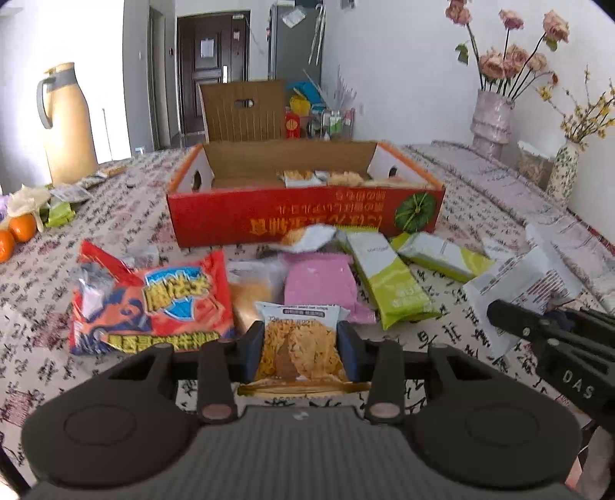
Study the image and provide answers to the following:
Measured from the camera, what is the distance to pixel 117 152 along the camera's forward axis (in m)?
2.250

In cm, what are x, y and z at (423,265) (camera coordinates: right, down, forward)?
(13.5, 0.9, 30.1)

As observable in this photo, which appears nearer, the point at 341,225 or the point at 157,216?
the point at 341,225

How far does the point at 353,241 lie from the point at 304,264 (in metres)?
0.069

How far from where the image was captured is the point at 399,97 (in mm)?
1338

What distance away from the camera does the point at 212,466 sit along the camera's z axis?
0.041 meters

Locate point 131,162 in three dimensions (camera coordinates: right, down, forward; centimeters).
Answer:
(-44.2, -24.5, 61.9)

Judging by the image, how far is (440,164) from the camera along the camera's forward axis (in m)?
0.644

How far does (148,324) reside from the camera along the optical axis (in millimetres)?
183

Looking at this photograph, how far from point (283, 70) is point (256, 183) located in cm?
281.4

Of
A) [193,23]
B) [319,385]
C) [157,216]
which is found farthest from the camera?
[193,23]

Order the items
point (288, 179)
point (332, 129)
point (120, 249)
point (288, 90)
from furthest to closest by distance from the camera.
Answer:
point (288, 90) → point (332, 129) → point (288, 179) → point (120, 249)

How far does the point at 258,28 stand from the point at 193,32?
103.8 cm

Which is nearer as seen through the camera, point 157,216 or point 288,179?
point 157,216

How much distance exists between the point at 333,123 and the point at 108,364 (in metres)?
2.076

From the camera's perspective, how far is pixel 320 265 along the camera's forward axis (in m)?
0.258

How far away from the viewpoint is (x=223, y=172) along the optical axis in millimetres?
483

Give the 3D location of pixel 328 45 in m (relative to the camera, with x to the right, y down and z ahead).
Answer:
(0.260, -2.124, 2.300)

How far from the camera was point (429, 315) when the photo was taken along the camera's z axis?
22.2cm

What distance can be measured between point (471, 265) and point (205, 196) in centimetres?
29.4

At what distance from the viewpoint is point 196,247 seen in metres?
0.316

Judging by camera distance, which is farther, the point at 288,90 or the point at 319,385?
the point at 288,90

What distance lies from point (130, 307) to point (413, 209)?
313 millimetres
